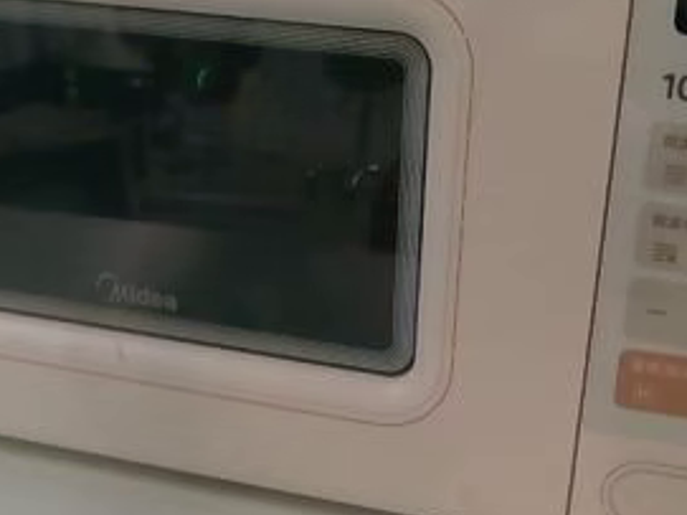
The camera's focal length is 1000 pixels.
Q1. Depth to pixel (470, 219), please.
A1. Approximately 34.7 cm.

Q2. what's the gap in depth from pixel (490, 82) to pixel (229, 336)
A2. Approximately 7.1 cm.

Q3. Could you check which is nearer to the camera, pixel (652, 145) or pixel (401, 462)?
A3. Pixel (652, 145).

Q4. Say the depth of pixel (673, 87).
A4. Approximately 30.9 cm.

Q5. For this image, determine the depth of pixel (422, 135).
A5. Approximately 34.7 cm.

